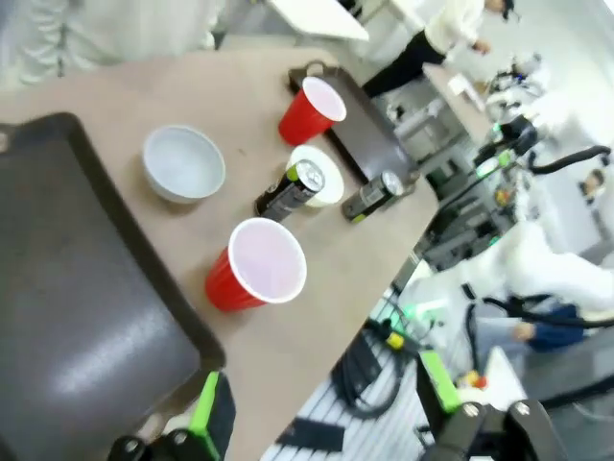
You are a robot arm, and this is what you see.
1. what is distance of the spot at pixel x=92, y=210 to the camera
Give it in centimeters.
Approximately 35.9 cm.
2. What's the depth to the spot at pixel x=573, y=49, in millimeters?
Estimated at 3042 mm.
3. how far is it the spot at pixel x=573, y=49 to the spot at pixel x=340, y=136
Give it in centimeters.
Best guess: 459.4 cm.
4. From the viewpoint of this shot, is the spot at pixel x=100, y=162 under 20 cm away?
No.
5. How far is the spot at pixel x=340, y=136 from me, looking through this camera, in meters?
About 0.775 m from the camera.
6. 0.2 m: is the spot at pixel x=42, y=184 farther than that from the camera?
Yes.
